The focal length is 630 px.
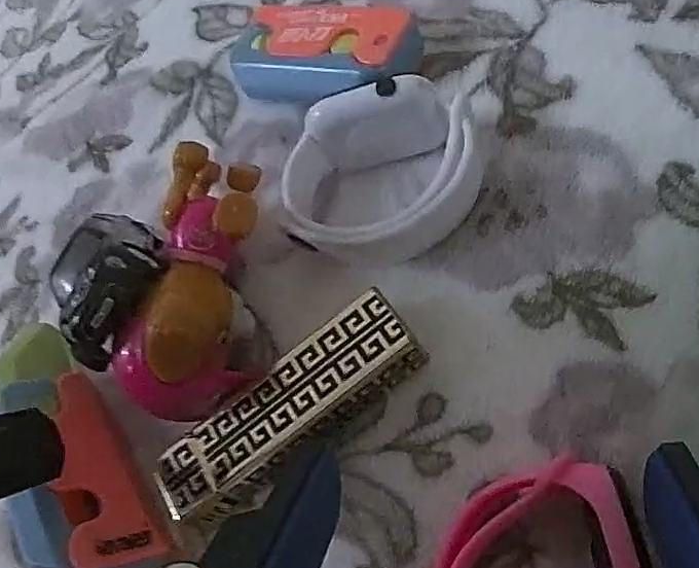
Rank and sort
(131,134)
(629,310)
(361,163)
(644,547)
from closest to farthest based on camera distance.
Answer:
(644,547)
(629,310)
(361,163)
(131,134)

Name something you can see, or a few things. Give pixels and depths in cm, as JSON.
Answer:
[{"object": "floral blanket", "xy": [581, 202], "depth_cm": 16.8}]

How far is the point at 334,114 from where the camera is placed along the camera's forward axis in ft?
0.581

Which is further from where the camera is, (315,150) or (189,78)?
(189,78)

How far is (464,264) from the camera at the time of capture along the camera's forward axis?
17.3 cm

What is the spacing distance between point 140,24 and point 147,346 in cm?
22.3

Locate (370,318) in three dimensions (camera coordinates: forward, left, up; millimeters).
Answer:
(159, -5, -9)

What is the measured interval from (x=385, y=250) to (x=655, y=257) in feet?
0.240

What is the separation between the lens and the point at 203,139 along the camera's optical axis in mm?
238

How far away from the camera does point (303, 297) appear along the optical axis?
18.7cm

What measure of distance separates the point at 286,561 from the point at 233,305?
0.095 m

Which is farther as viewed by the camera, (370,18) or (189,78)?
(189,78)

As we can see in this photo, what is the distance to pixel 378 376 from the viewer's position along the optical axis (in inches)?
6.12

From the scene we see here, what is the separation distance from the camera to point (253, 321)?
7.11 inches

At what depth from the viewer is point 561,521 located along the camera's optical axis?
0.134 m

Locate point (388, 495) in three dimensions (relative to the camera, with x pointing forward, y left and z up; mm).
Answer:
(153, -8, -53)

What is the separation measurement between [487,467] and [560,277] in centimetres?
5.4

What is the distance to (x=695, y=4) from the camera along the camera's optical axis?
18.3 cm
